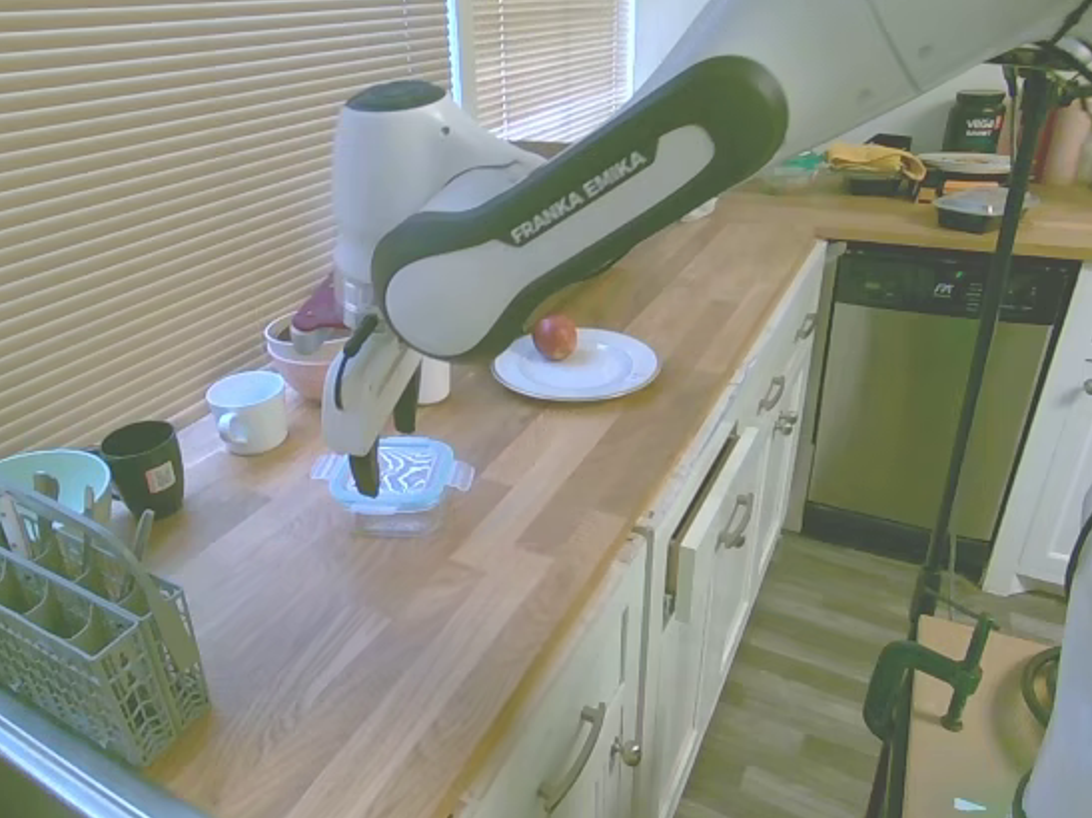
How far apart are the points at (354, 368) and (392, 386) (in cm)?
6.3
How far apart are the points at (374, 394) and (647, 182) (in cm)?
27.6
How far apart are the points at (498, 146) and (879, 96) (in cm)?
23.0
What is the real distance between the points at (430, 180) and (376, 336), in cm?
13.3
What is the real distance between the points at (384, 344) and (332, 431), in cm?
7.8
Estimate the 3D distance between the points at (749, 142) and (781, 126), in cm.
1.7
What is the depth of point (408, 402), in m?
0.753
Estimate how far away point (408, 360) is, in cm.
65.9
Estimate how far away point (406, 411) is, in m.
0.762
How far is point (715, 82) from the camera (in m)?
0.367
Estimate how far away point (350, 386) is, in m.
0.575
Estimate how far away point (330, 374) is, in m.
0.578
